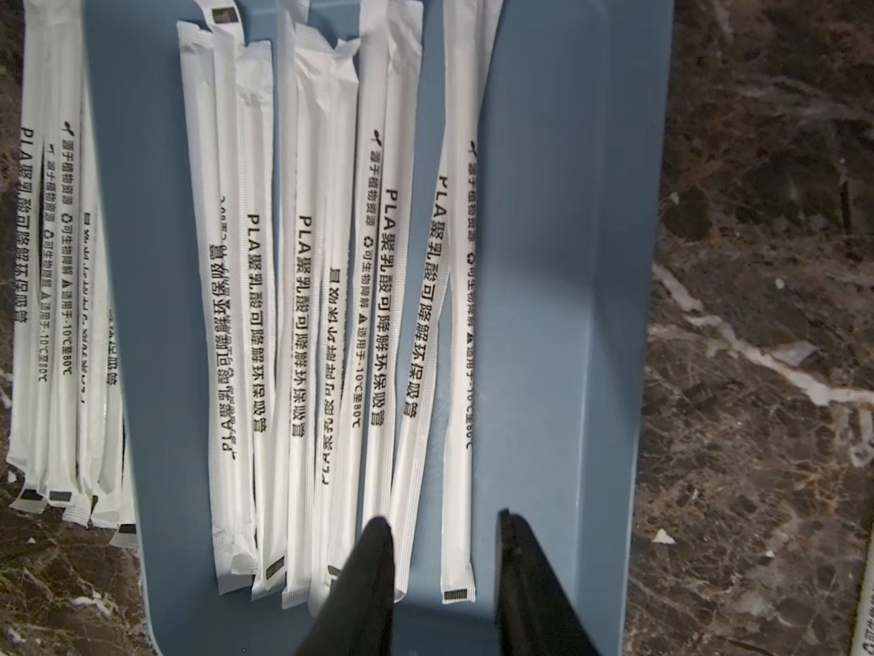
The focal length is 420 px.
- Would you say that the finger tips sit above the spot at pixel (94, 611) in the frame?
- Yes.
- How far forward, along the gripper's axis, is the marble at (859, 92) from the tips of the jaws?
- I'd say 0.089 m.
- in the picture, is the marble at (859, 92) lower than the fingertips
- No.
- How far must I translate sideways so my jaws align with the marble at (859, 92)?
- Around 0.137 m right.
